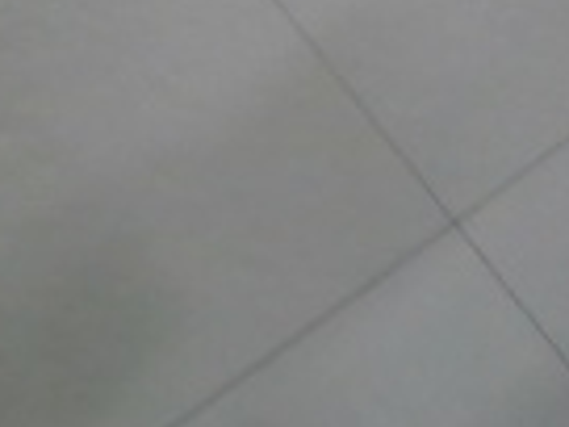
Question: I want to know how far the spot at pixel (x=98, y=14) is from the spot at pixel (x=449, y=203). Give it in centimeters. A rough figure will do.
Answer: 7

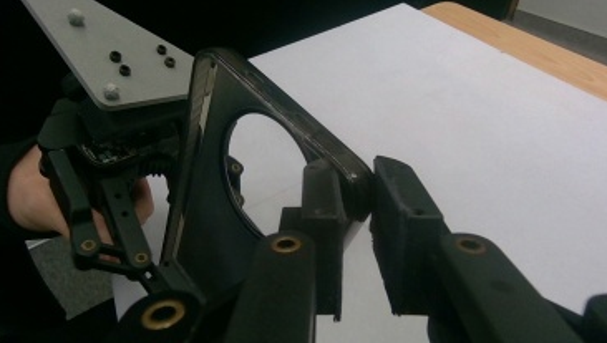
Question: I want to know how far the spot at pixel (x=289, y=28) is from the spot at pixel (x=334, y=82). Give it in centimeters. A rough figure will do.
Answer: 71

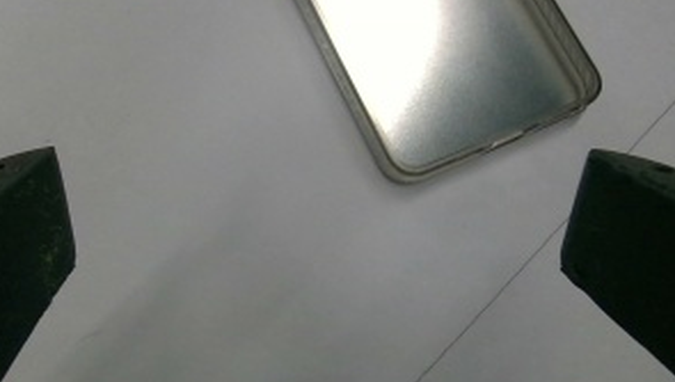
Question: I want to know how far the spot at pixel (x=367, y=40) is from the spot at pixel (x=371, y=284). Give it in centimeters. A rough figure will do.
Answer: 8

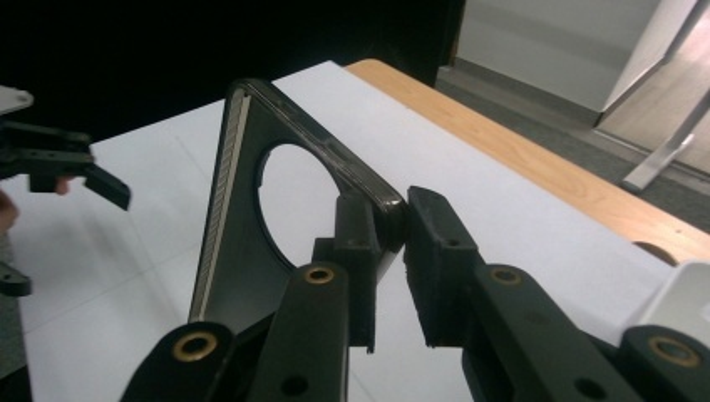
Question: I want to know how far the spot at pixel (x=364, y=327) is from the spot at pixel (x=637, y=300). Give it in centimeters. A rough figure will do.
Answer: 36

